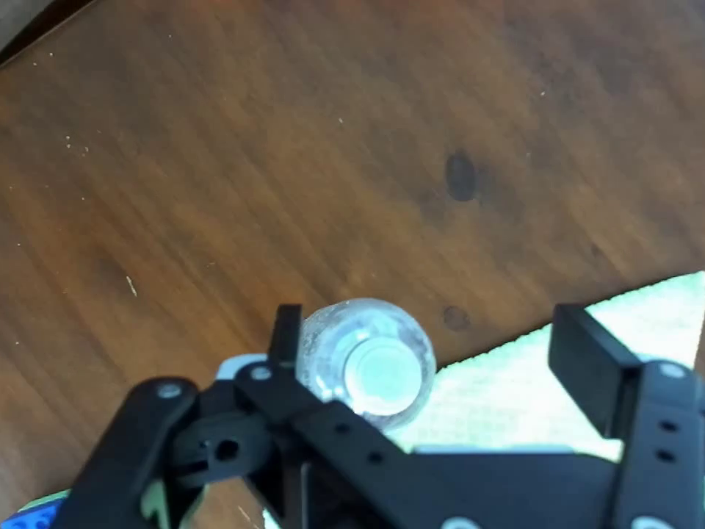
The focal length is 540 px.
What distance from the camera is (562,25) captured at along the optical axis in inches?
18.14

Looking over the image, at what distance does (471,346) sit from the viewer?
428 millimetres

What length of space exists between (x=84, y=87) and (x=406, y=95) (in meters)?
0.248

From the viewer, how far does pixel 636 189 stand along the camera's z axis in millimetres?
460

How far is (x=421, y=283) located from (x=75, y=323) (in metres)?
0.260

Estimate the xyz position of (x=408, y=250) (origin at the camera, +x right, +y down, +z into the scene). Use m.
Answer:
(0.044, -0.011, 0.426)

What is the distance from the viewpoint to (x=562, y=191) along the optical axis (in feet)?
1.476

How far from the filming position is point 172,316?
393 mm

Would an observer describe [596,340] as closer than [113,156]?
Yes

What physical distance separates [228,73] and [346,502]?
1.291 feet

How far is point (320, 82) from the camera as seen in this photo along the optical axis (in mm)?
426

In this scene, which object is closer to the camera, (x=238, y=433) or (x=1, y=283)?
(x=238, y=433)

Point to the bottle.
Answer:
[382, 375]

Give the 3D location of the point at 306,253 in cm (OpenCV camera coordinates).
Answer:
(-3.6, -0.9, 41.3)

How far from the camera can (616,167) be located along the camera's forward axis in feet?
1.505

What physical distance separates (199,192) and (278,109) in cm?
9.0

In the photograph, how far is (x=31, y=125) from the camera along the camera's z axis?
0.390m
